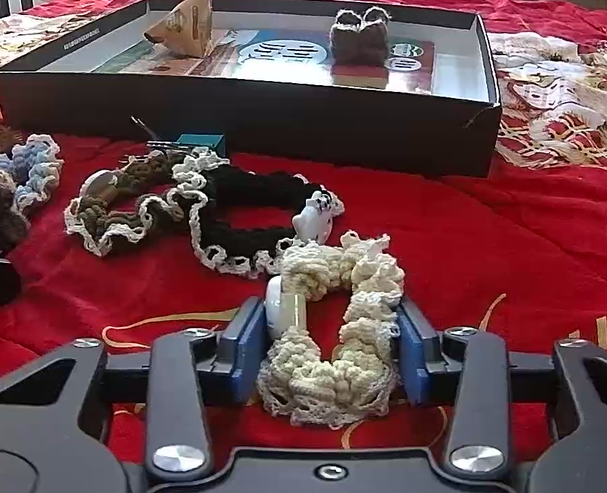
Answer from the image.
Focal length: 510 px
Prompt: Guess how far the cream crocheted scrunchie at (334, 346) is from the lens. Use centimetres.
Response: 14.0 cm

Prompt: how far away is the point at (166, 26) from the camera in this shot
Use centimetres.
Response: 37.0 cm

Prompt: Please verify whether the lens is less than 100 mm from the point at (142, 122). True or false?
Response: False

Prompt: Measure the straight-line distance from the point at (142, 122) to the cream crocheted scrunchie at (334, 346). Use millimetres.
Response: 193 mm

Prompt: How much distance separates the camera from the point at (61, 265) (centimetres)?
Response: 19.1 cm

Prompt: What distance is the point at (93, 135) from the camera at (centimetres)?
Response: 28.8 cm

